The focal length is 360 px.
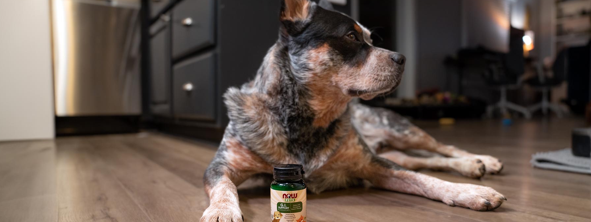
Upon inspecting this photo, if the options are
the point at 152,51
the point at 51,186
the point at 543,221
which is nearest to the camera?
the point at 543,221

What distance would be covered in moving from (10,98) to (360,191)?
3182mm

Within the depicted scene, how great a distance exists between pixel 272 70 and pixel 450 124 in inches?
166

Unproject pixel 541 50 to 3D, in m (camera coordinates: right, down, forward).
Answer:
(7.53, -1.86, 10.45)

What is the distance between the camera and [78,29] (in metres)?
3.55

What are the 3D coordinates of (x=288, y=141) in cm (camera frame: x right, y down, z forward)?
(-2, 10, 117)

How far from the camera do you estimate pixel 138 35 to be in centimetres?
395

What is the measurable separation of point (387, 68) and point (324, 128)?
294 millimetres

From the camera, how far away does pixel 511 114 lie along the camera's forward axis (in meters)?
7.60

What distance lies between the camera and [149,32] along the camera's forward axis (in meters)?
3.89

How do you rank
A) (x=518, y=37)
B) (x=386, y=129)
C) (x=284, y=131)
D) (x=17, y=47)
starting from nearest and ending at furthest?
(x=284, y=131)
(x=386, y=129)
(x=17, y=47)
(x=518, y=37)

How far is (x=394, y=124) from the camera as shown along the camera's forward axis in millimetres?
1887

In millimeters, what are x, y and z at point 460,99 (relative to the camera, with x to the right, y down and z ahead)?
(2986, -205, 6280)

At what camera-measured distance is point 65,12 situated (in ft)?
11.4

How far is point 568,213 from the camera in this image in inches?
38.0

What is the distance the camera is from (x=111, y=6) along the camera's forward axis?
375 centimetres

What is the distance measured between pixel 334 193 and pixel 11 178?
4.63ft

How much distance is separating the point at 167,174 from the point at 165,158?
0.54 meters

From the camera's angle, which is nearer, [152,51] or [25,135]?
[25,135]

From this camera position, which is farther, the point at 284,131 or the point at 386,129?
the point at 386,129

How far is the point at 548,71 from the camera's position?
9.29 meters

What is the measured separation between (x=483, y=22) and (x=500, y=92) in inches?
67.7

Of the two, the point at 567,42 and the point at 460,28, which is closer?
the point at 460,28
